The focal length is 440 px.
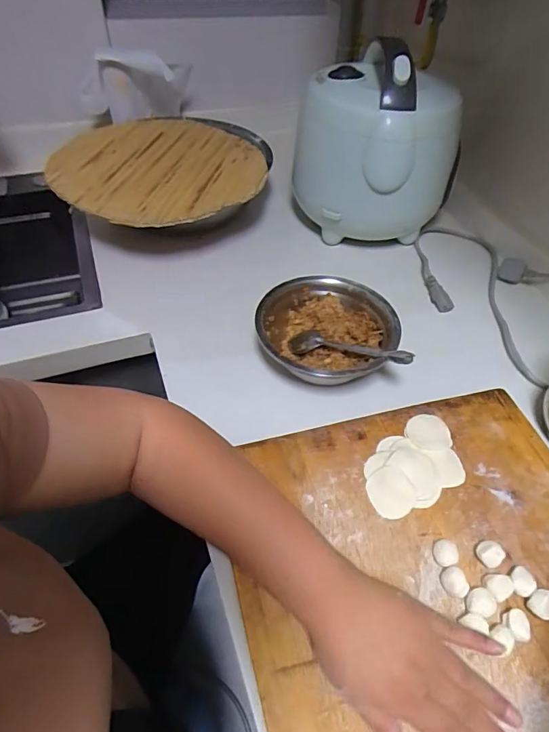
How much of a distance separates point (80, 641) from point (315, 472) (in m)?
0.246

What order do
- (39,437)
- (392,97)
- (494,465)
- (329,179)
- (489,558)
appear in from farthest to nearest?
(329,179) > (392,97) > (494,465) > (489,558) > (39,437)

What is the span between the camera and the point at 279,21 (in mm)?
857

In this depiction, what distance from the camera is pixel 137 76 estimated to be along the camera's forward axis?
79.7cm

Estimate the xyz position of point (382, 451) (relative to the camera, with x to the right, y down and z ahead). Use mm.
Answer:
(114, 89, 461)

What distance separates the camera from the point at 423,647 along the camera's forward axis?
0.308 meters

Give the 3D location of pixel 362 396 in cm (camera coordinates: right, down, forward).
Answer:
(10.9, 3.7, 54.6)

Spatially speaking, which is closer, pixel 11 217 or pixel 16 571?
pixel 16 571

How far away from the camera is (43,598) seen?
0.864 feet

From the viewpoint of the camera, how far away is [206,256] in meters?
0.743

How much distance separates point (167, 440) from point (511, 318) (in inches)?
21.43

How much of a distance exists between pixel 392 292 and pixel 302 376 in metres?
0.248

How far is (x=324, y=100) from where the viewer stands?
61.7 cm

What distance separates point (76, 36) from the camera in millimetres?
751

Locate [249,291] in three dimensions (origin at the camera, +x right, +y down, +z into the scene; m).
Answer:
(-0.039, -0.120, 0.715)

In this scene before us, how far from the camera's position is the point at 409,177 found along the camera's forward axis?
2.056 ft

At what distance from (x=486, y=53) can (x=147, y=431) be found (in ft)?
3.045

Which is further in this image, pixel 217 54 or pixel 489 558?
pixel 217 54

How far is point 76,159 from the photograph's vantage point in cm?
70.8

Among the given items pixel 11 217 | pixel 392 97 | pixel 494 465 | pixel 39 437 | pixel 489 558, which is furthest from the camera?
pixel 11 217

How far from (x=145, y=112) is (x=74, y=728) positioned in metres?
0.944

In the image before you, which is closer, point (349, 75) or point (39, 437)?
point (39, 437)

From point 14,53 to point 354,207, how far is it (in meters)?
0.667
